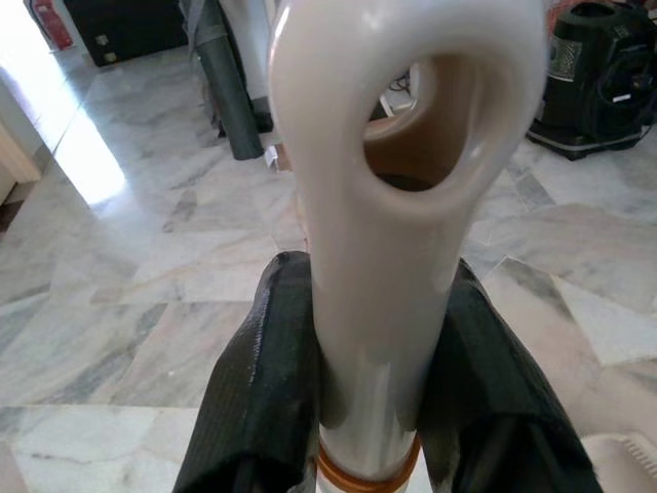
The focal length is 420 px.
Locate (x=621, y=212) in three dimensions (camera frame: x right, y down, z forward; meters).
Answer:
(0.780, -0.088, 1.126)

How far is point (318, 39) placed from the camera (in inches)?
2.58

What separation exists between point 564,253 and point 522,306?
0.214m

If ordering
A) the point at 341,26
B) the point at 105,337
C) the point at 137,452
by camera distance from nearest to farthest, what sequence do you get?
1. the point at 341,26
2. the point at 137,452
3. the point at 105,337

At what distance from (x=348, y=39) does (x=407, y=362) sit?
51mm

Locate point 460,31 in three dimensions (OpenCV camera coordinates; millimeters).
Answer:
(20, -33, 65)

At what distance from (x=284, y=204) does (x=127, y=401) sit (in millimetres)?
724

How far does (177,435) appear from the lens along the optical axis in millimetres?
849

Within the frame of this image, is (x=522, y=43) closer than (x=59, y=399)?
Yes

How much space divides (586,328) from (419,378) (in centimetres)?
99.2

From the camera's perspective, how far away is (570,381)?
0.823 metres

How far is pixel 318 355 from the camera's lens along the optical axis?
66 millimetres

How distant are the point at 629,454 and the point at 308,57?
0.877 m

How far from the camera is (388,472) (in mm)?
86

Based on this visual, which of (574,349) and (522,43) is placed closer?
(522,43)

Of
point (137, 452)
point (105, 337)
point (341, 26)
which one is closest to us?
point (341, 26)

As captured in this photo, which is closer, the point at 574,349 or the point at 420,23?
the point at 420,23

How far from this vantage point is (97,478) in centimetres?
81.4

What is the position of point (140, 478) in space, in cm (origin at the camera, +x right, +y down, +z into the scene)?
(-37.1, 44.9, 80.3)

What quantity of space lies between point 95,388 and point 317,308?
3.593 ft

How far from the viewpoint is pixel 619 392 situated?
799mm

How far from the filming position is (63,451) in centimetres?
86.3

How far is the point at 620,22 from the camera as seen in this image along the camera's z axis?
115.1 centimetres
